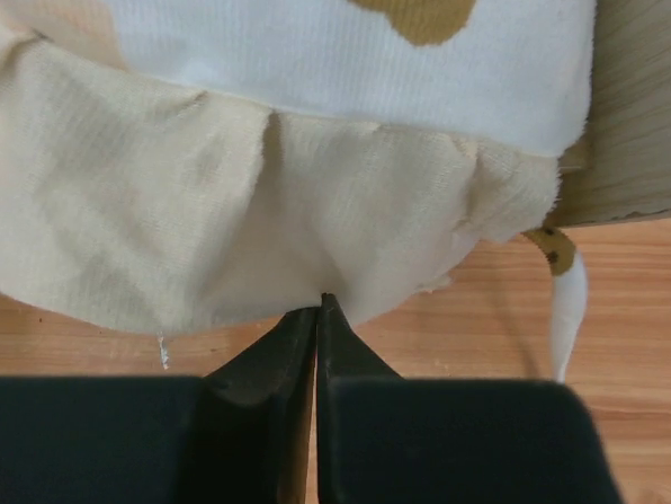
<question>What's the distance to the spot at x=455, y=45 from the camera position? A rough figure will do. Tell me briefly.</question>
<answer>The depth of the spot at x=455, y=45 is 9 cm.</answer>
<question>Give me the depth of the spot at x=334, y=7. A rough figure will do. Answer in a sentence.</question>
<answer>From where the picture was taken, the spot at x=334, y=7 is about 9 cm away.</answer>
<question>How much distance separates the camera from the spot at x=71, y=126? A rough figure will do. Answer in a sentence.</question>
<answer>The image puts the spot at x=71, y=126 at a depth of 9 cm.</answer>
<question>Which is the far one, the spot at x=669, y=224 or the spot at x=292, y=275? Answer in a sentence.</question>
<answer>In terms of distance to the camera, between the spot at x=669, y=224 and the spot at x=292, y=275 the larger belongs to the spot at x=669, y=224.</answer>
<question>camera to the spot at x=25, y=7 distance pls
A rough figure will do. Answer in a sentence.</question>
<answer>From where the picture was taken, the spot at x=25, y=7 is about 8 cm away.</answer>
